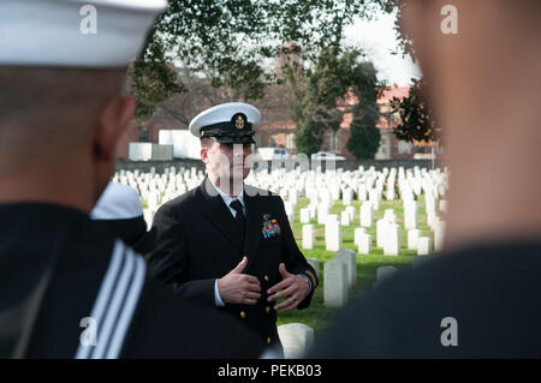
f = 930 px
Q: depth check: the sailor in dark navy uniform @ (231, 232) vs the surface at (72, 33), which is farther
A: the sailor in dark navy uniform @ (231, 232)
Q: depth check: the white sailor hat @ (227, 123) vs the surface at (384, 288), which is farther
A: the white sailor hat @ (227, 123)
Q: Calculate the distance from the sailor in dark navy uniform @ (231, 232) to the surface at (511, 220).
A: roughly 1.502 m
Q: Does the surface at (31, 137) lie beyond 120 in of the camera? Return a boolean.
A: false
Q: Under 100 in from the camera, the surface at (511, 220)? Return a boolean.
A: true
